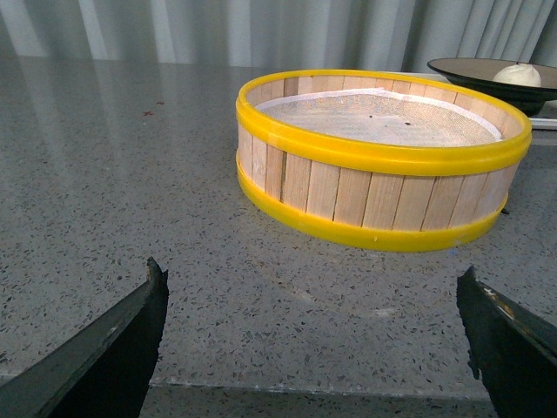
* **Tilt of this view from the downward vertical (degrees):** 58
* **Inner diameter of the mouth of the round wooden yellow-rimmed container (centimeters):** 21.4
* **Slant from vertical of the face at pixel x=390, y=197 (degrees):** 1
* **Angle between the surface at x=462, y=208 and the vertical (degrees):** 1
